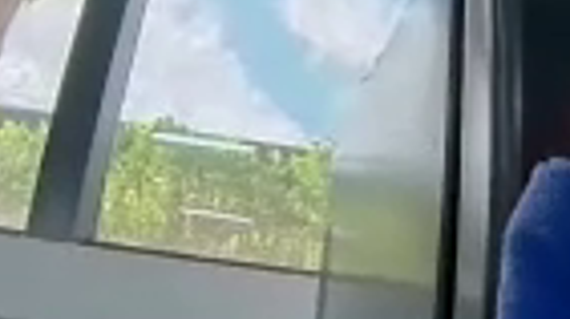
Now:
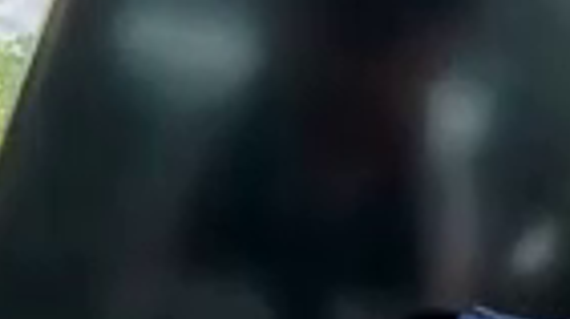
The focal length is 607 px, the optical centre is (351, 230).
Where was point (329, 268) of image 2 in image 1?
out of view
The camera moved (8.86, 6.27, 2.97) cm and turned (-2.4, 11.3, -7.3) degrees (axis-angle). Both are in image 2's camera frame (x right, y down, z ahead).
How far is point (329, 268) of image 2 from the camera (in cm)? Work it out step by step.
In image 1: out of view, so can't triangulate
Depth ≈ 17.1 cm
